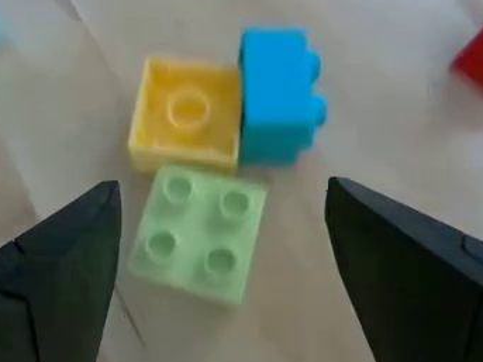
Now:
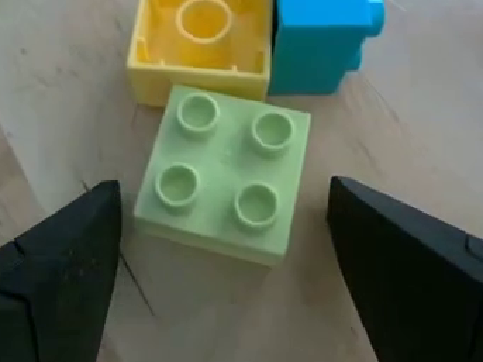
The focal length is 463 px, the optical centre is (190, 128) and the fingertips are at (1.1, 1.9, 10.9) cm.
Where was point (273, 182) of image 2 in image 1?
[234, 245]
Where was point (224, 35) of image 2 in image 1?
[204, 124]
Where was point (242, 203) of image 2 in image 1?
[210, 261]
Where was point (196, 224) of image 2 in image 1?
[174, 277]
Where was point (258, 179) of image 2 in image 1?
[223, 242]
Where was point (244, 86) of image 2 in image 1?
[218, 164]
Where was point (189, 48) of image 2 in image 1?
[176, 133]
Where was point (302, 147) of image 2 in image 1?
[257, 217]
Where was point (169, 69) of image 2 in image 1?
[160, 151]
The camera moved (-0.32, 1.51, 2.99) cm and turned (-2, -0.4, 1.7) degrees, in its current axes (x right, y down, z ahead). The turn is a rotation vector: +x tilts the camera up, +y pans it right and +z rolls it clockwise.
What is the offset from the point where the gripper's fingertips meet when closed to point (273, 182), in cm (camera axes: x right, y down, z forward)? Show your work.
Same point in image 1: (234, 245)
Lens distortion: small
With the camera's turn undone = (234, 245) rotated by (2, 0.4, -1.7) degrees = (240, 227)
Parallax in y = 227 - 182 = 45 px
Pixels from centre = 227 - 128 = 99 px
Depth = (focal length * move down - pixels from centre * move ahead) / parallax = (463 * 1.51 - 99 * 2.99) / 45 = (699.13 - 296.01) / 45 = 403.12 / 45 = 9.0 cm
Right of the camera = (x - centre x) * depth / focal length = (273 - 190) * 9.0 / 463 = 1.6 cm
Down from the camera = (y - centre y) * depth / focal length = (182 - 128) * 9.0 / 463 = 1.0 cm
Offset = (right, down, depth) - fingertips = (1.6, 1.0, 9.0) - (1.1, 1.9, 10.9) = (0.5, -0.9, -1.9) cm
Would closing now pinch that exact spot? maybe
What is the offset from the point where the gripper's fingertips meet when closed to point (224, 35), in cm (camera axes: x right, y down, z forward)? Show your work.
Same point in image 1: (204, 124)
Lens distortion: small
With the camera's turn undone = (204, 124) rotated by (2, 0.4, -1.7) degrees = (207, 107)
Parallax in y = 107 - 35 = 72 px
Pixels from centre = 107 - 128 = -21 px
Depth = (focal length * move down - pixels from centre * move ahead) / parallax = (463 * 1.51 - (-21) * 2.99) / 72 = (699.13 - (-62.79)) / 72 = 761.92 / 72 = 10.6 cm
Right of the camera = (x - centre x) * depth / focal length = (224 - 190) * 10.6 / 463 = 0.8 cm
Down from the camera = (y - centre y) * depth / focal length = (35 - 128) * 10.6 / 463 = -2.1 cm
Offset = (right, down, depth) - fingertips = (0.8, -2.1, 10.6) - (1.1, 1.9, 10.9) = (-0.3, -4.0, -0.3) cm
Would closing now pinch that exact spot? no
